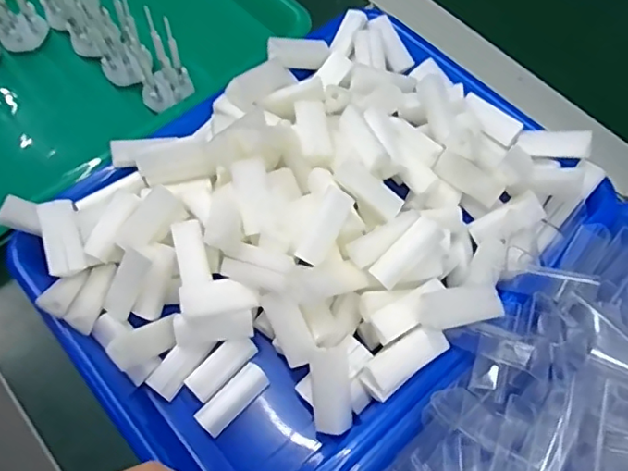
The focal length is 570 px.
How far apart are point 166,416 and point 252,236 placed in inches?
4.70

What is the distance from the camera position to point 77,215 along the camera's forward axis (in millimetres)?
348

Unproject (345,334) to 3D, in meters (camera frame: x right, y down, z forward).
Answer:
(0.018, 0.059, 0.334)

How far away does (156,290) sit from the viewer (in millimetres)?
340

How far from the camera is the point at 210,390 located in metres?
0.329

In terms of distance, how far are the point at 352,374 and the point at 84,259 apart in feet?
0.583

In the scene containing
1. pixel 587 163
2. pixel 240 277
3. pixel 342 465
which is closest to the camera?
pixel 342 465

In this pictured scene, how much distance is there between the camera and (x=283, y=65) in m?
0.410

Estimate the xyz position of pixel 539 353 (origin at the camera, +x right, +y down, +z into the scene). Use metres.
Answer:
(0.123, 0.065, 0.312)

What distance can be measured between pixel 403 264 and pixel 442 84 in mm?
140

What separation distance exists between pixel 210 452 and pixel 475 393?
0.504ft

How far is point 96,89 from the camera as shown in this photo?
0.448 meters

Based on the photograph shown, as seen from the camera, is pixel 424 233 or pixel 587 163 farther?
pixel 587 163

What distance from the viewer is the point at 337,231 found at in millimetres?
332

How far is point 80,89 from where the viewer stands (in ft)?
1.479

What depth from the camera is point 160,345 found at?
1.084 ft

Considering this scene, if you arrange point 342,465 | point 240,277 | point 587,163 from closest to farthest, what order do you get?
1. point 342,465
2. point 240,277
3. point 587,163

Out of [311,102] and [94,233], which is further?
[311,102]

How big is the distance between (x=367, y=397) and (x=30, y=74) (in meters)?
0.371

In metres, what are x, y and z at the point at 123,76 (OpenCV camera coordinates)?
(-0.148, -0.122, 0.438)

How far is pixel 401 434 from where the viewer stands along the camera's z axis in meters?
0.307

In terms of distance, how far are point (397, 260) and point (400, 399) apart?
78mm
